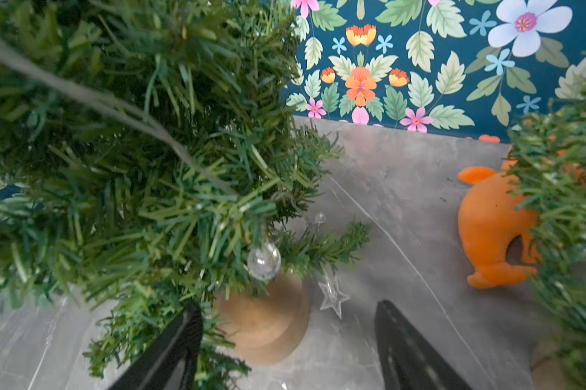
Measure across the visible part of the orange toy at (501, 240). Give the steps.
Physical size ≈ 14.6 cm
Opposite edges: (488, 168), (509, 284)
Size in pixels = √((509 − 488)² + (284 − 168)²) = 118 px
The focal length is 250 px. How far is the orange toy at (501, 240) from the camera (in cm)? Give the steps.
Depth = focal length × physical size ÷ size in pixels = 250 × 14.6 ÷ 118 = 30.9 cm
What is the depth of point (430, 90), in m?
0.484
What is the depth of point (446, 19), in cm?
41.1
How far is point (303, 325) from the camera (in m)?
0.292
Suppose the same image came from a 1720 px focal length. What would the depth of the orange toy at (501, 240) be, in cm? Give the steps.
Depth = focal length × physical size ÷ size in pixels = 1720 × 14.6 ÷ 118 = 212.8 cm
